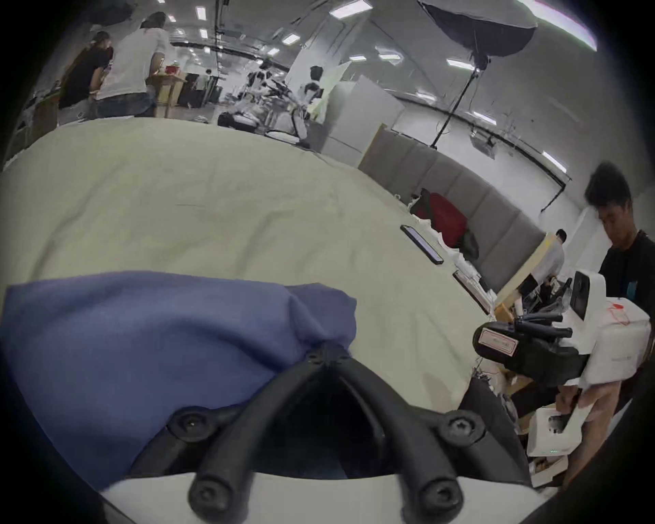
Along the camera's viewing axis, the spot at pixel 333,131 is 103.7 inches out.
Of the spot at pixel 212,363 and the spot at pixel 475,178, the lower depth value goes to the spot at pixel 212,363.
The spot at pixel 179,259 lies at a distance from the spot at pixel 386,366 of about 8.4 inches.
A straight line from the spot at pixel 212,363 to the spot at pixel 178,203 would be 8.0 inches long.
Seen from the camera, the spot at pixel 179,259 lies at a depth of 5.5 inches.
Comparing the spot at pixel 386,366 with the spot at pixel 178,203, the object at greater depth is the spot at pixel 178,203.
